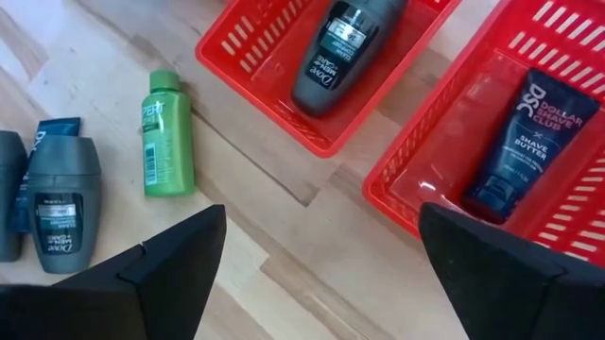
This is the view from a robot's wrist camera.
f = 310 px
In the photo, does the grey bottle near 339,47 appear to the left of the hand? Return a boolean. false
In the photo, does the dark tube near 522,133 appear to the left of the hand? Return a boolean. false
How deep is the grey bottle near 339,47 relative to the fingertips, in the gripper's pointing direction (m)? 0.117 m
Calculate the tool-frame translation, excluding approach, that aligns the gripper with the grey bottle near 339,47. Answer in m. 0.014 m to the right and 0.060 m up
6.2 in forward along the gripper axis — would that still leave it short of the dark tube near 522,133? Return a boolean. false
